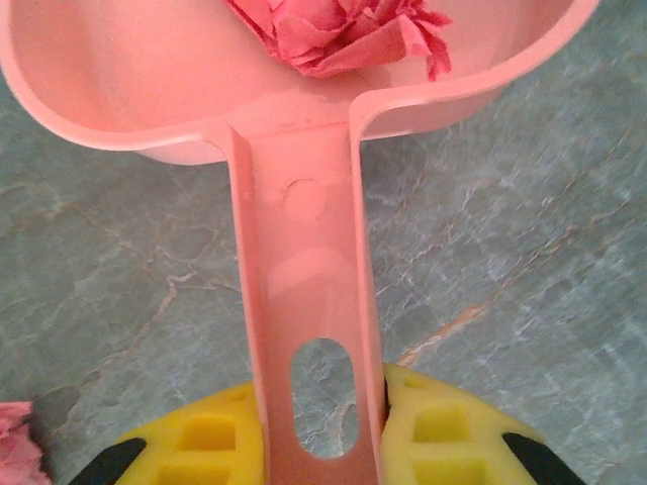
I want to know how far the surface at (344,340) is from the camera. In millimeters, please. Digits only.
81
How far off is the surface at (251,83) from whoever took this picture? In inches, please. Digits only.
4.6
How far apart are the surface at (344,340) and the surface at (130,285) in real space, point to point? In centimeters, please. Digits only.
13.5
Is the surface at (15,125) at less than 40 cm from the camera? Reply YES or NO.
YES.
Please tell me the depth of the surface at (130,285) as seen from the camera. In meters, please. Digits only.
0.181
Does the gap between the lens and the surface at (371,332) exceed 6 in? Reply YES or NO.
NO.
